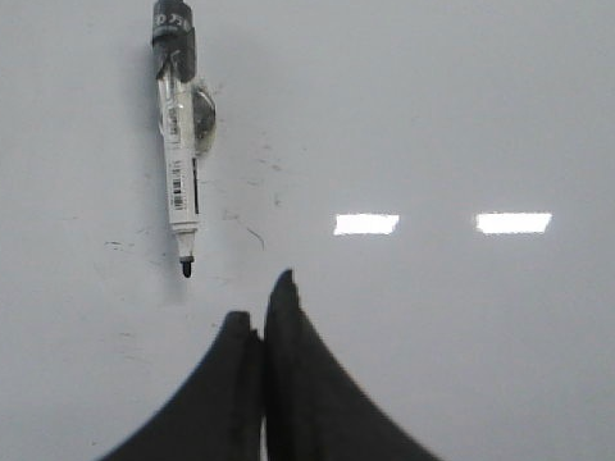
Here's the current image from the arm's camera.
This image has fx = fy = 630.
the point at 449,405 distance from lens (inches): 13
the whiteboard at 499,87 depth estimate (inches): 13
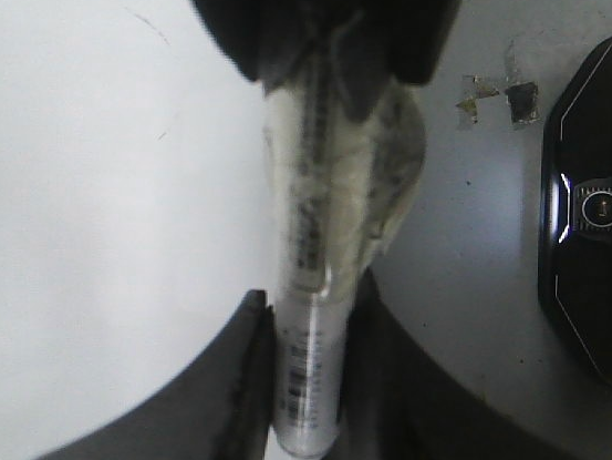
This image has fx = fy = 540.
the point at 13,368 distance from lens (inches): 10
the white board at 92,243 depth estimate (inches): 11
